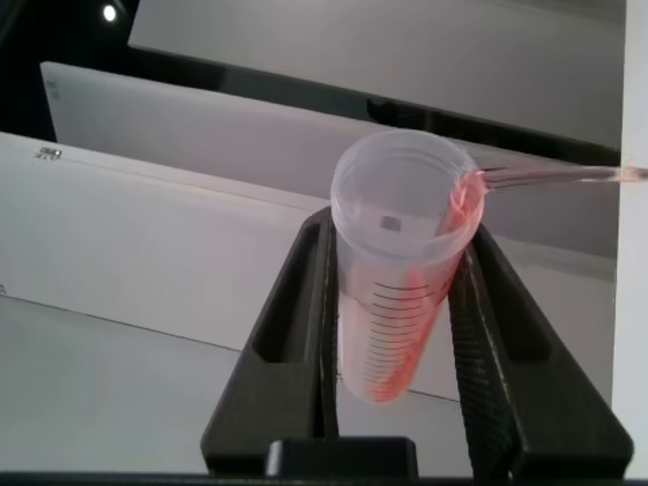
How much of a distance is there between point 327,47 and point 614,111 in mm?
950

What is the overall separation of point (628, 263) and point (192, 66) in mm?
1489

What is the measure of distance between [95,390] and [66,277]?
274 millimetres

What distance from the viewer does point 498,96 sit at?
4.520ft

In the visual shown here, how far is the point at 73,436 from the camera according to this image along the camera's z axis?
3.335 ft

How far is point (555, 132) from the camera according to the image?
1.352 meters

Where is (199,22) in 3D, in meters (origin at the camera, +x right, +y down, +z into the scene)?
(-0.409, -0.728, 1.450)

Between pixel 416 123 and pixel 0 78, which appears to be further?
pixel 0 78

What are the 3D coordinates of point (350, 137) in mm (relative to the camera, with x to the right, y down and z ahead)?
(63, -248, 1017)

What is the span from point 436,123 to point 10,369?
1370mm

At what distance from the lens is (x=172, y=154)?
1.132 meters

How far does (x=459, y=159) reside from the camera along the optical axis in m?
0.102

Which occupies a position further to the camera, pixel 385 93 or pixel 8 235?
pixel 385 93

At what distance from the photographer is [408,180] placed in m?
0.108

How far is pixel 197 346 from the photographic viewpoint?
1.070 meters

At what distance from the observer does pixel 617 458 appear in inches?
2.35
